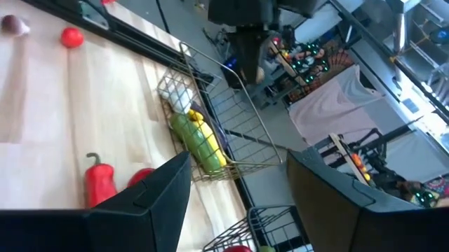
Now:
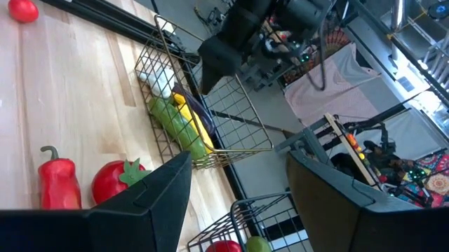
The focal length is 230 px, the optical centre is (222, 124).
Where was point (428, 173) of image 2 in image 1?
[436, 196]
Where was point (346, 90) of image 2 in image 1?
[350, 110]
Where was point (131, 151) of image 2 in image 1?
[155, 161]
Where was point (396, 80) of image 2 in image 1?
[401, 101]
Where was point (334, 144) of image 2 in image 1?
[339, 164]
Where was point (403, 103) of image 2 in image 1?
[408, 125]
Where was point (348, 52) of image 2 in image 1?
[352, 74]
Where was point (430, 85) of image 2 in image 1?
[435, 108]
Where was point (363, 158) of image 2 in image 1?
[368, 179]
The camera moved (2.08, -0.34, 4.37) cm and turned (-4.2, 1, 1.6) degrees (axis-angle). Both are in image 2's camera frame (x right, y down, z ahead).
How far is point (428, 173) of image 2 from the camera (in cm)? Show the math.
In image 1: (436, 196)
Lens distortion: small
With the camera's turn undone = (436, 196) rotated by (4.2, -1, -1.6) degrees = (426, 171)
Disparity in x = 426 - 428 = -2 px, too small to triangulate
Depth ≈ 274.8 cm
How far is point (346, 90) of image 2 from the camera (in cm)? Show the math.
In image 1: (350, 110)
Lens distortion: small
With the camera's turn undone = (350, 110) rotated by (4.2, -1, -1.6) degrees = (345, 90)
Disparity in x = 345 - 346 = -1 px, too small to triangulate
Depth ≈ 396.1 cm
